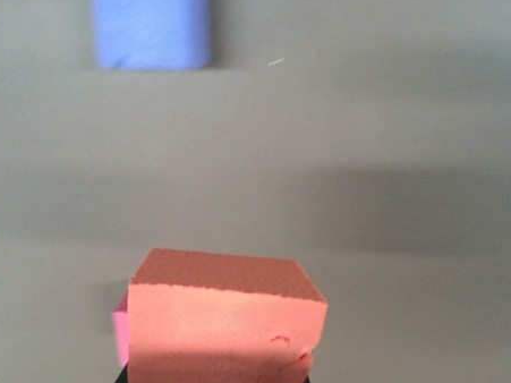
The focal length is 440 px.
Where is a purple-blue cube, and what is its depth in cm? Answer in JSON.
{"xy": [150, 6], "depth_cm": 27.3}
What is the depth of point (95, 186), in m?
0.39
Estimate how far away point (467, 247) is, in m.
0.37
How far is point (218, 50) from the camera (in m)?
0.33
